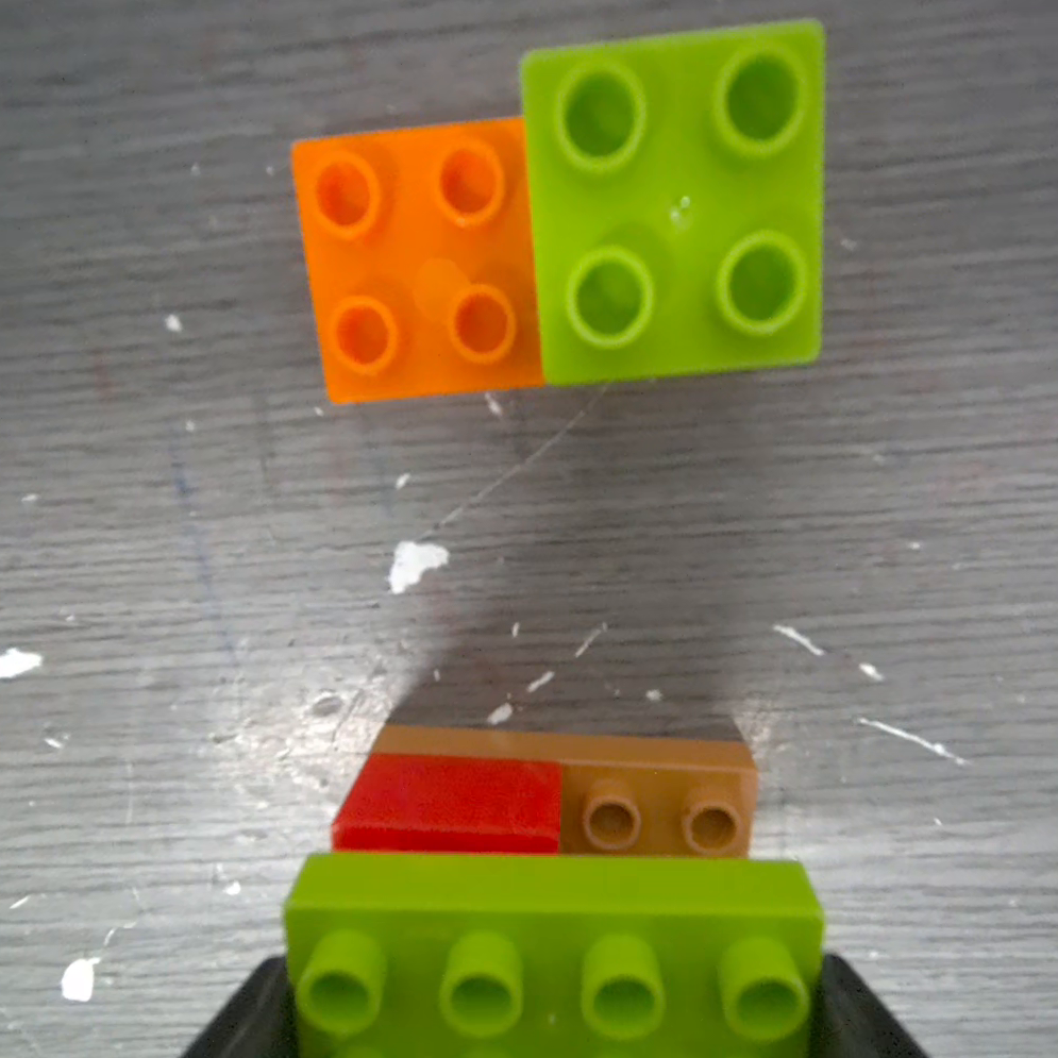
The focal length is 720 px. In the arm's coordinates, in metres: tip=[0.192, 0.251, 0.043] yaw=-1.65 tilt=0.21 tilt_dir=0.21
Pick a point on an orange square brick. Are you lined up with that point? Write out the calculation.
Orange square brick: pixel (415, 208)
Spot straight below the gripper: (578, 989)
Offset right in the image ≈ -0.023 m
Offset up in the image ≈ 0.092 m
Image right, in the arm's axes = (cos(yaw), sin(yaw)) = (cos(-1.65), sin(-1.65)) = (-0.079, -0.997)
Image up, in the arm's axes = (-sin(yaw), cos(yaw)) = (0.997, -0.079)
Move = offset right · image right + offset up · image up = -0.023 · (-0.079, -0.997) + 0.092 · (0.997, -0.079) = (0.094, 0.016) m
Target = tip + move = (0.192, 0.251) + (0.094, 0.016) = (0.286, 0.267) m
Length of the move = √(0.094² + 0.016²) = 0.095 m
Lined up (within 0.02 m)? 0.095 ≥ 0.02, so no
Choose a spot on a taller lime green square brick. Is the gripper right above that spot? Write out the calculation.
Taller lime green square brick: pixel (670, 129)
Spot straight below the gripper: (578, 989)
Offset right in the image ≈ 0.008 m
Offset up in the image ≈ 0.096 m
Image right, in the arm's axes = (cos(yaw), sin(yaw)) = (cos(-1.65), sin(-1.65)) = (-0.079, -0.997)
Image up, in the arm's axes = (-sin(yaw), cos(yaw)) = (0.997, -0.079)
Move = offset right · image right + offset up · image up = 0.008 · (-0.079, -0.997) + 0.096 · (0.997, -0.079) = (0.095, -0.016) m
Target = tip + move = (0.192, 0.251) + (0.095, -0.016) = (0.287, 0.235) m
Length of the move = √(0.095² + (-0.016)²) = 0.096 m
Lined up (within 0.02 m)? 0.096 ≥ 0.02, so no
